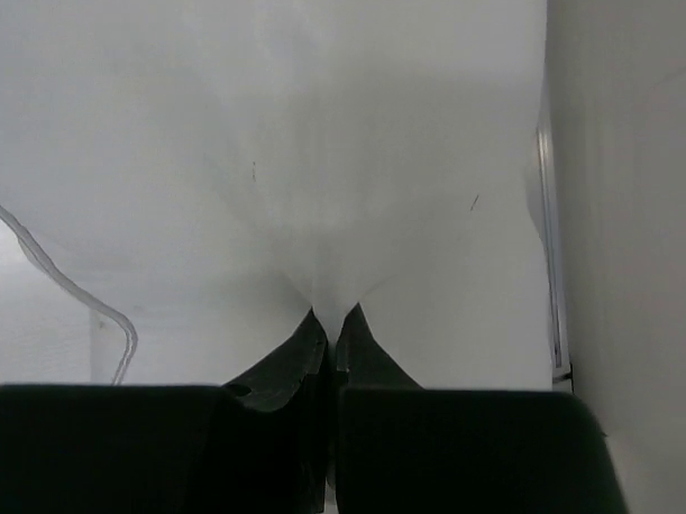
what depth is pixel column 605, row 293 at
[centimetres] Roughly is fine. 47cm.
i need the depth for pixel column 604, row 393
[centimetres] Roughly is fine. Roughly 50cm.
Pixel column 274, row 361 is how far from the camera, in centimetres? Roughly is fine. About 9cm from the camera.
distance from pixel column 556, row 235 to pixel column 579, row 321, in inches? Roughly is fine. 4in or so.
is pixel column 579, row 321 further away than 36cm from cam Yes.
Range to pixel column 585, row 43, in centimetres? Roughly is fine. It's 43cm away.
